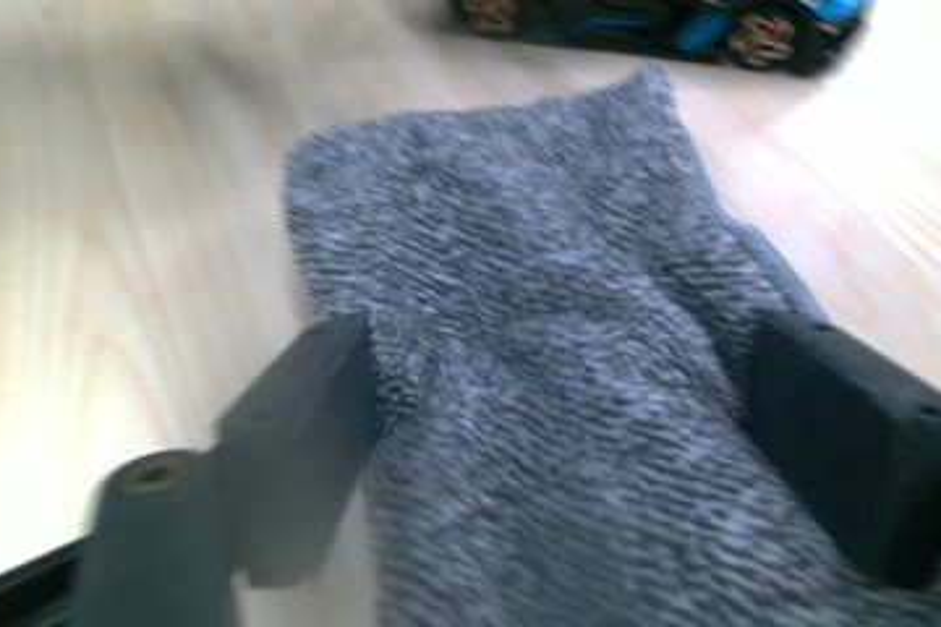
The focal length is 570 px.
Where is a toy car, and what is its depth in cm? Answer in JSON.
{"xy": [788, 35], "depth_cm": 17.5}
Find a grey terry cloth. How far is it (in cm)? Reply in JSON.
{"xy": [526, 236], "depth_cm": 11.1}
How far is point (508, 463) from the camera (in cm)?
8.6
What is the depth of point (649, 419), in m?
0.086
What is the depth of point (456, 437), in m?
0.090
